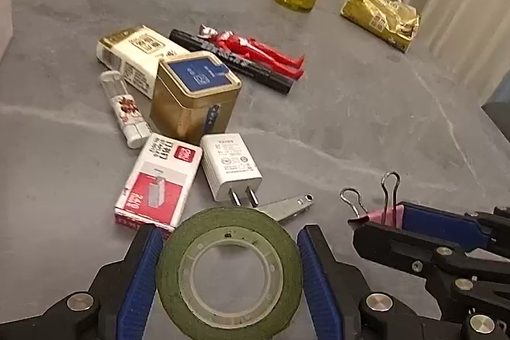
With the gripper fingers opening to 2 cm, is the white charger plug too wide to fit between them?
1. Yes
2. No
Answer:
1
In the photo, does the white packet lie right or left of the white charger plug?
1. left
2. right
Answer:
1
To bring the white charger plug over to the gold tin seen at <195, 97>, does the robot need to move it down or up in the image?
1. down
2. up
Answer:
2
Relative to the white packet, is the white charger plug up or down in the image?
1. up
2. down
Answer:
2
